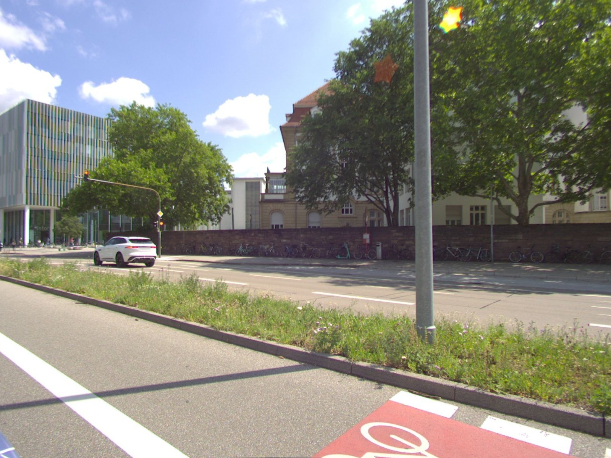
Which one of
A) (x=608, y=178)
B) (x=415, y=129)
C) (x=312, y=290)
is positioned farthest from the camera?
(x=608, y=178)

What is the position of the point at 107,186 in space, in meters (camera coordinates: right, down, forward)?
(-18.89, -3.95, 35.15)

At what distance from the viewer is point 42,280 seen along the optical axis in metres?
10.7

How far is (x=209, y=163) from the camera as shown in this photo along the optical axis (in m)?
38.9

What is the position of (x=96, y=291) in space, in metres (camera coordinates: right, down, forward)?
(-4.76, 1.37, 8.36)

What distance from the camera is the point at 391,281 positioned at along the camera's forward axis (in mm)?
15870

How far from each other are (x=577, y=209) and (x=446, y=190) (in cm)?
3381

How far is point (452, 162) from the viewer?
1905cm

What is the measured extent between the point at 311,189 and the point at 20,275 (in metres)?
17.3

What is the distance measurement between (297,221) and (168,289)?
126 ft

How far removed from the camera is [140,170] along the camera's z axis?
114 ft

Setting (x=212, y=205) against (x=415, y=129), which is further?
(x=212, y=205)

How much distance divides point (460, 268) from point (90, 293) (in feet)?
56.4

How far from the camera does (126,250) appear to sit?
19269mm

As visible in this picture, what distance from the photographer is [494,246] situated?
78.0 feet

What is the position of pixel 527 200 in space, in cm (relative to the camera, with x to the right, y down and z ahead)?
(1323, -169, 2387)

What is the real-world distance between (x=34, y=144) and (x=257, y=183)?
44251 mm

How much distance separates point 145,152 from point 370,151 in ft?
87.8

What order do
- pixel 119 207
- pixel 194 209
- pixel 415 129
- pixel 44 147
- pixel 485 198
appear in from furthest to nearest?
pixel 44 147 > pixel 194 209 > pixel 119 207 > pixel 485 198 > pixel 415 129

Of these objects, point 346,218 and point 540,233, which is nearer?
point 540,233

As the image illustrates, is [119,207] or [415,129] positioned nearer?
[415,129]

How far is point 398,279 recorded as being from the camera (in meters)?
16.8

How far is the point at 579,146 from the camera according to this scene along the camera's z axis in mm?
26229
